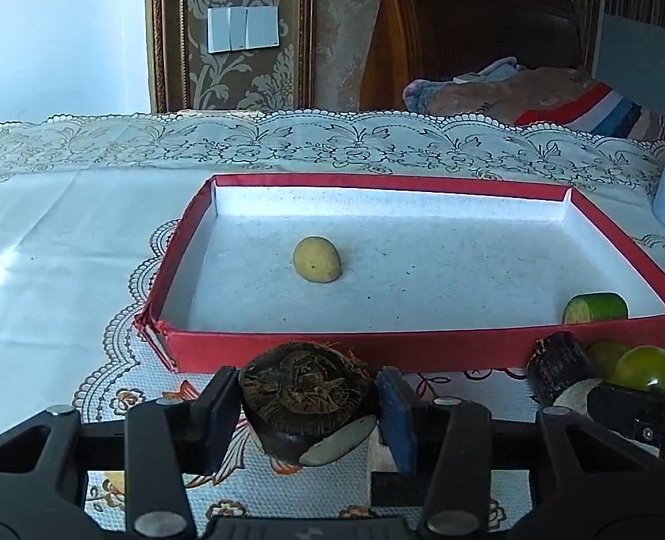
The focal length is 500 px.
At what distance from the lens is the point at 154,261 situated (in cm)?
33.5

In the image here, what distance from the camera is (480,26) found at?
1469 mm

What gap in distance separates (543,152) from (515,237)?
0.285 meters

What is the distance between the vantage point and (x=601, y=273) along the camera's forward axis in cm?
35.5

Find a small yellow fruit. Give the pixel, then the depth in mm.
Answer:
(317, 259), 313 mm

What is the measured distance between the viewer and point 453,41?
4.444 ft

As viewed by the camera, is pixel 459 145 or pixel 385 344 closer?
pixel 385 344

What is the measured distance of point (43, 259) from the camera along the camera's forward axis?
1.073ft

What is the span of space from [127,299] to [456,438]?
0.258m

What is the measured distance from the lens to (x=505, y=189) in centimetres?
40.9

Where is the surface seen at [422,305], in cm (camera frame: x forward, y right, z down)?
(31.0, 5.6, 2.2)

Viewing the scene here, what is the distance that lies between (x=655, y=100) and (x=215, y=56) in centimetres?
338.7

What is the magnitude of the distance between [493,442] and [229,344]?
0.508ft

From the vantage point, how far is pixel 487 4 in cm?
149.1

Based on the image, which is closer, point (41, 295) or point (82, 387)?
point (82, 387)

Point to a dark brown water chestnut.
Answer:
(307, 401)

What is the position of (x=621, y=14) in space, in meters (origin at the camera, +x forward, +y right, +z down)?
(2.843, 2.135, -1.832)

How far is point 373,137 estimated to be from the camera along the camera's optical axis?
58.4cm

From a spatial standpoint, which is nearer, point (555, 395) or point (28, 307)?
point (555, 395)
